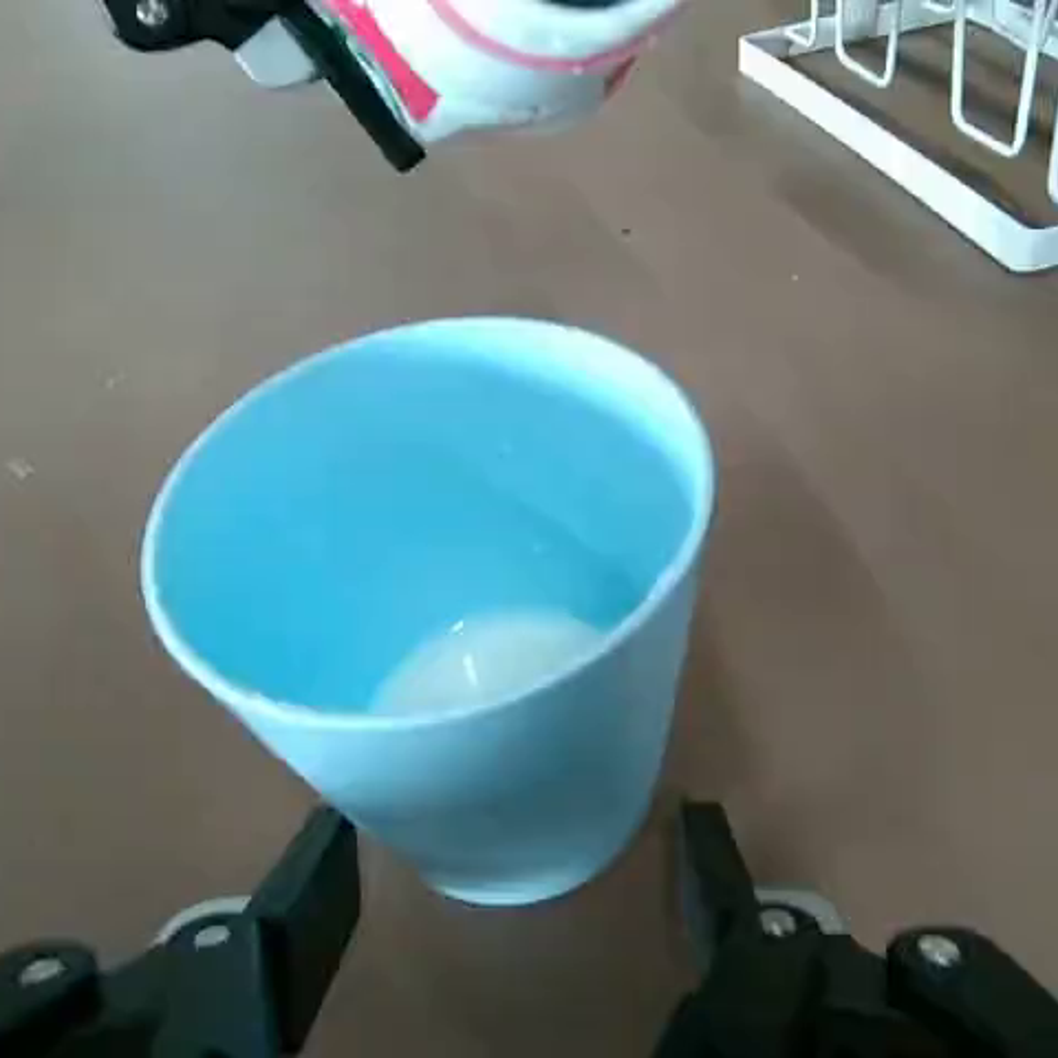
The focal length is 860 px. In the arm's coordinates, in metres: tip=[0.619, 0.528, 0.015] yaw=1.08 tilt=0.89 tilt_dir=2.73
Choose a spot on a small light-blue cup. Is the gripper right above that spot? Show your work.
Small light-blue cup: at (433, 474)
Where the gripper would land: (533, 857)
Gap right in the picture ≈ -0.010 m
Gap up in the picture ≈ 0.040 m
Picture right, in the arm's axes = (cos(yaw), sin(yaw)) = (cos(1.08), sin(1.08)) = (0.471, 0.882)
Picture up, in the arm's axes = (-sin(yaw), cos(yaw)) = (-0.882, 0.471)
Move = gap right × picture right + gap up × picture up = -0.010 × (0.471, 0.882) + 0.040 × (-0.882, 0.471) = (-0.040, 0.010) m
Target = tip + move = (0.619, 0.528) + (-0.040, 0.010) = (0.579, 0.538) m
Length of the move = √((-0.040)² + 0.010²) = 0.041 m
Lined up (within 0.02 m)? 0.041 ≥ 0.02, so no
